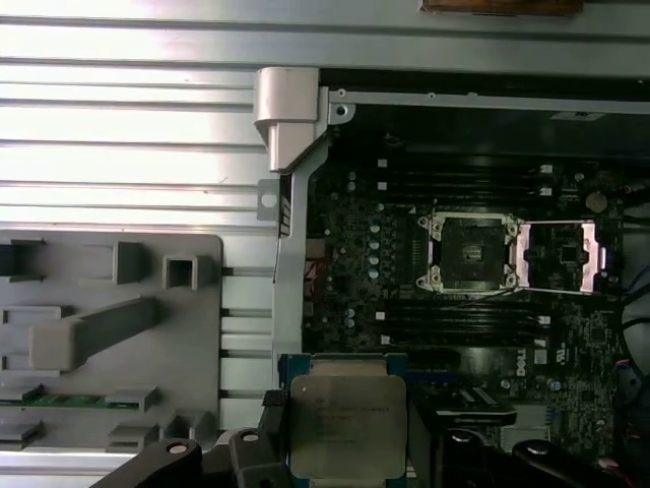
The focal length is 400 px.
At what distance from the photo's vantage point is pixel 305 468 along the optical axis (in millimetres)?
147

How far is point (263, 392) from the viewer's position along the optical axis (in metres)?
0.392

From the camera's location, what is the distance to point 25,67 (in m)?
0.391

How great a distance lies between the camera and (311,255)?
34.1 cm

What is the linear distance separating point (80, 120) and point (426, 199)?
0.342 metres

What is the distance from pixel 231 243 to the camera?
39.2cm

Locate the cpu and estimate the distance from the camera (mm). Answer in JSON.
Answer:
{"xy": [345, 422], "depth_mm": 148}

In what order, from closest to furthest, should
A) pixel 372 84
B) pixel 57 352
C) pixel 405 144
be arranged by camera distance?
pixel 372 84 → pixel 57 352 → pixel 405 144

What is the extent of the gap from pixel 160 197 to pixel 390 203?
0.724ft

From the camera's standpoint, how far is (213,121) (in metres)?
0.392

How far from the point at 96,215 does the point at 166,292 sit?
0.103 metres

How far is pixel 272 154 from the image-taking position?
23.0 centimetres

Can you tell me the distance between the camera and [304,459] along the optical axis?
0.484 ft

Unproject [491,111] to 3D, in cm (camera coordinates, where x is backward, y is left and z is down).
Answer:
(-22.9, -9.6, -7.8)

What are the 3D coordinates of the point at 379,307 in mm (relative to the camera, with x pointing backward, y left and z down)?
(-368, -51, 54)

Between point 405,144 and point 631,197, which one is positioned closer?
point 405,144

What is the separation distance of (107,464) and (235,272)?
22.3 cm

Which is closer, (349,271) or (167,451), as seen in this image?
(167,451)
